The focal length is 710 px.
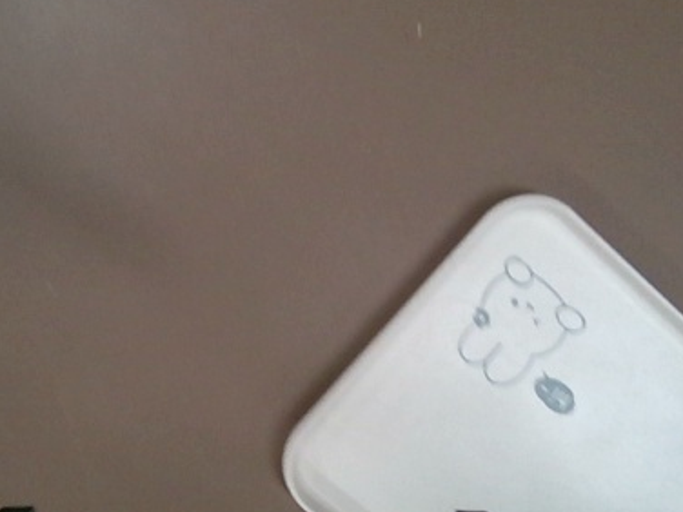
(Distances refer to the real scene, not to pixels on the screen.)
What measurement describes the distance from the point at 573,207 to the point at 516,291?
5.7cm

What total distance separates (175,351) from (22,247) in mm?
100

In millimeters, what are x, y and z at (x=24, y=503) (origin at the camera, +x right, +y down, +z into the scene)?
(-179, 140, 377)

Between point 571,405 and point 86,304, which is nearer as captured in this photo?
point 86,304

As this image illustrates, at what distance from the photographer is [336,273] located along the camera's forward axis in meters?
0.392

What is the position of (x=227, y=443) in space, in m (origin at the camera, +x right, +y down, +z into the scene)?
(-0.064, 0.106, 0.390)

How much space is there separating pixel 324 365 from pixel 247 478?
78 millimetres

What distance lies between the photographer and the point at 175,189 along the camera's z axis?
37.7cm

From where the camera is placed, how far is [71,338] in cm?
37.5

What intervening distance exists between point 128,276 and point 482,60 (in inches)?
8.90

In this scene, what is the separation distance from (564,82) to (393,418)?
20.9 cm

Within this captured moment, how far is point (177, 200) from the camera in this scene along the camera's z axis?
37.8 cm

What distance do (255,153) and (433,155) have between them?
0.320 feet

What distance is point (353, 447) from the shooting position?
1.295 feet

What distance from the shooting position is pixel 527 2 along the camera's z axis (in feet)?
1.295

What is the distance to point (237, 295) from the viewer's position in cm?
38.5

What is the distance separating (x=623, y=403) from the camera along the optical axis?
413 mm

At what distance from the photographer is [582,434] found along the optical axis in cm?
41.1

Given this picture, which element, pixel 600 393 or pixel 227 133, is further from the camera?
pixel 600 393

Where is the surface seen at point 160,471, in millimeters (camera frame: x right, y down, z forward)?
(-102, 122, 386)

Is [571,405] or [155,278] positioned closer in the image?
[155,278]
